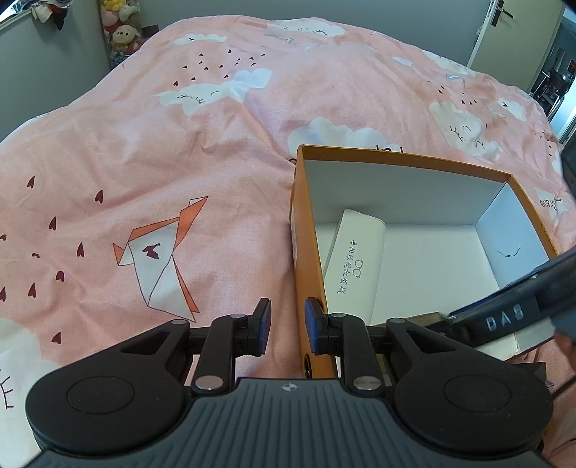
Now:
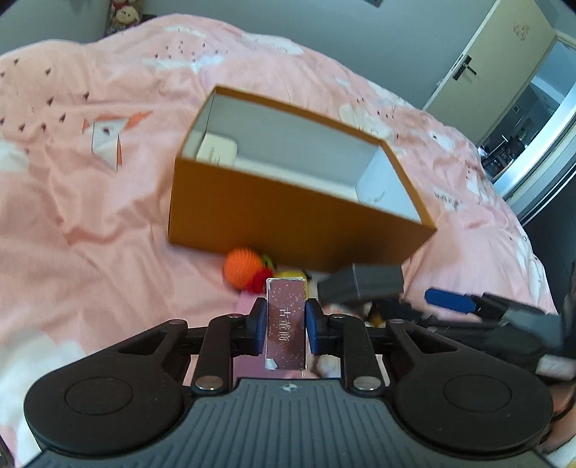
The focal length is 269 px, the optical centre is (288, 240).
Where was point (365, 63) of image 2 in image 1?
[399, 24]
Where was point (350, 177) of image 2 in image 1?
[470, 218]
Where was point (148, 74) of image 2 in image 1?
[177, 127]
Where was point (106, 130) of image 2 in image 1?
[152, 253]
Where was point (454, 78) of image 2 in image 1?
[493, 24]
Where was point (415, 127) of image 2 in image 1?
[488, 101]
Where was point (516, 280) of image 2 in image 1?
out of view
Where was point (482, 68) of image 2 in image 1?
[516, 11]
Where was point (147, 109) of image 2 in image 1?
[198, 194]
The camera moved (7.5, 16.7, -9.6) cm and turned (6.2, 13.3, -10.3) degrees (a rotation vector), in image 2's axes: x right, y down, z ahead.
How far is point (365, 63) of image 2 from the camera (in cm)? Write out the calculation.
Same point in image 1: (399, 24)
Lens distortion: too large to triangulate
Estimated depth ≈ 166.0 cm
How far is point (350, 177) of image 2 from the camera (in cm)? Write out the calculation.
Same point in image 1: (470, 218)
Lens distortion: too large to triangulate
Estimated depth ≈ 48.7 cm
